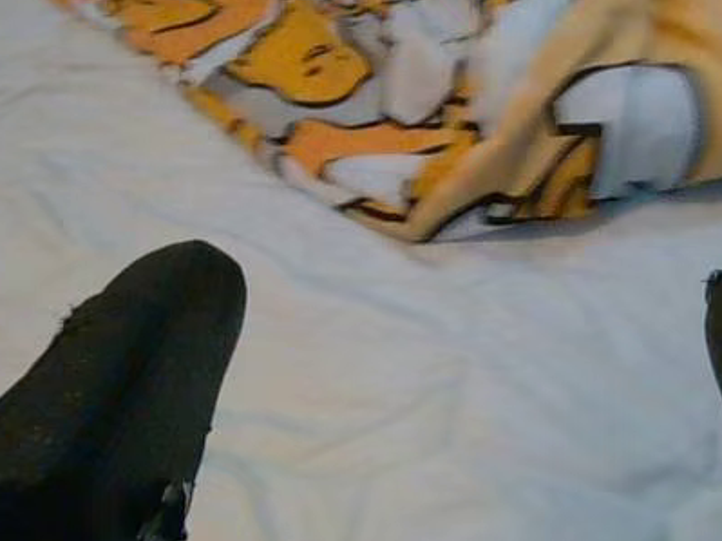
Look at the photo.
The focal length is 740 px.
How far from the camera would you say the surface at (361, 114) is?
Answer:
Approximately 49.0 cm.
Tell me: the surface at (163, 160) or the surface at (243, 493), which is nearer the camera?
Answer:
The surface at (243, 493) is the nearer one.
Can you tell how far the surface at (592, 161) is from the camera?
Answer:
Roughly 35.7 cm.
Where along the depth axis is the surface at (420, 299), counting from the camera?
Answer:
Looks like 37.4 cm.
What is the direct line distance between the surface at (243, 493) and the surface at (44, 284)?
Answer:
About 19.9 cm, straight-line.
Find the depth of the surface at (44, 284).
Answer:
44.0 cm or so.
Estimate depth: the surface at (145, 406).
Answer:
Approximately 7.2 cm.
